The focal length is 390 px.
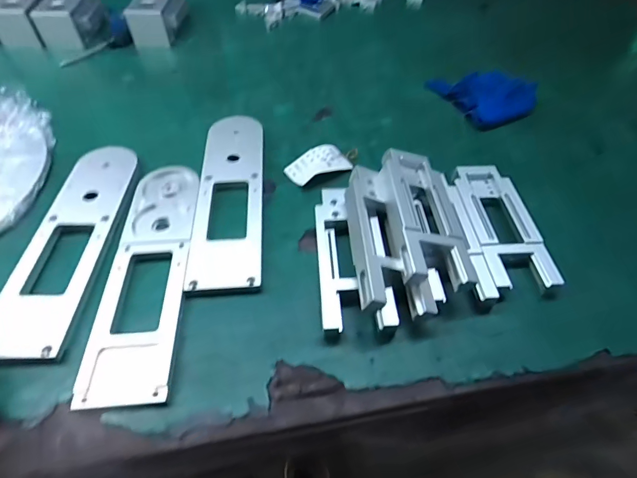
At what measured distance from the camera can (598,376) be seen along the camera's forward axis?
1.278 ft

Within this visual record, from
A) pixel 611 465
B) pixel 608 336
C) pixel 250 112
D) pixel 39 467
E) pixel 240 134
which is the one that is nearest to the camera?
pixel 39 467

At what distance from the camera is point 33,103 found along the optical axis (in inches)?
23.37

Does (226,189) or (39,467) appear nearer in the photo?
(39,467)

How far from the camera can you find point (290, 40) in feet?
2.450

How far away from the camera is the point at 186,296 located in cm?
40.4

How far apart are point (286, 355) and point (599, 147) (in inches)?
23.54

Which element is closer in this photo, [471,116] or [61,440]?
[61,440]

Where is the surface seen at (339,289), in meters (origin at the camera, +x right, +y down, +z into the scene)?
(0.022, 0.051, 0.399)

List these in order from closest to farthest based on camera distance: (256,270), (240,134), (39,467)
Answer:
(39,467) < (256,270) < (240,134)

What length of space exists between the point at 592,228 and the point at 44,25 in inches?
40.51

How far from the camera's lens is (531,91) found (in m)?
0.575

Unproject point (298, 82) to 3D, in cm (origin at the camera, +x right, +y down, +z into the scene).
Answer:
(-3.3, -26.6, 66.2)

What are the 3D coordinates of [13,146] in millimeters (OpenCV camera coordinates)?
(-414, -125, 530)

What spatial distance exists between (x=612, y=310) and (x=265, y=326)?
0.710m

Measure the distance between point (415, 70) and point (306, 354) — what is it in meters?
0.532

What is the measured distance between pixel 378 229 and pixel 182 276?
22.1 centimetres

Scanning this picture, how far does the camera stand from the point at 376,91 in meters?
0.644

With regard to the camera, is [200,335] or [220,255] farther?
[220,255]

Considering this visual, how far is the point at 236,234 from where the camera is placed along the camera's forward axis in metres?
0.455

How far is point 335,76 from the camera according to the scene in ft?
2.193

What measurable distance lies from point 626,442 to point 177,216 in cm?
115.6

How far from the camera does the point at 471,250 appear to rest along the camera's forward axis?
42.9 cm
